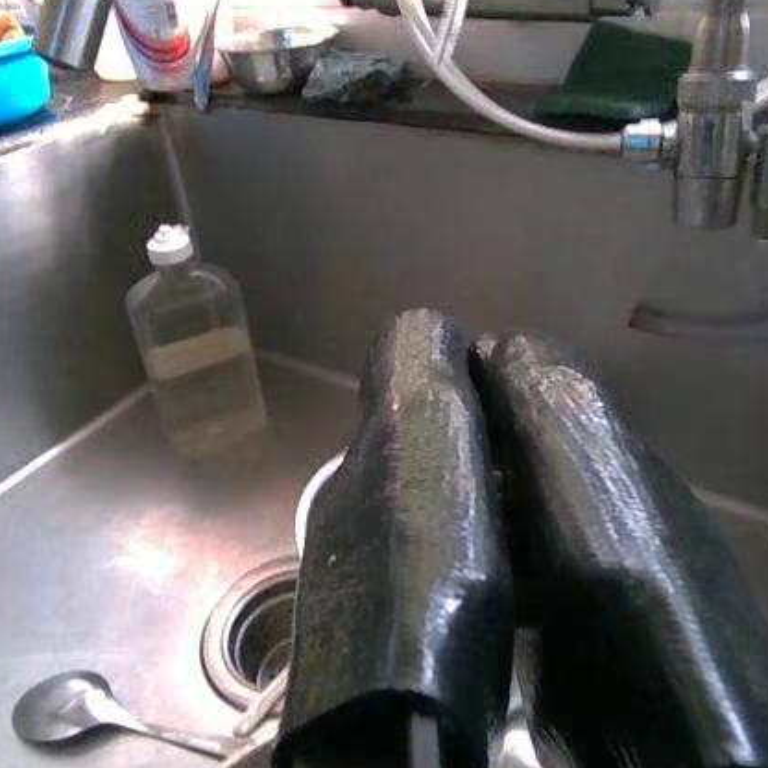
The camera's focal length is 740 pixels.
In a mirror-image copy of this photo, is the utensil near [270, 63] to the left or right of the spoon near [72, 702]?
Answer:
left
If you cropped rows off the bottom of the photo one at a time, which of the utensil near [270, 63] or the spoon near [72, 702] would disappear first?
Answer:
the spoon
Taking horizontal pixel position as a number rising toward the right, does the utensil near [270, 63] score lower than the spoon near [72, 702]?
Answer:
no
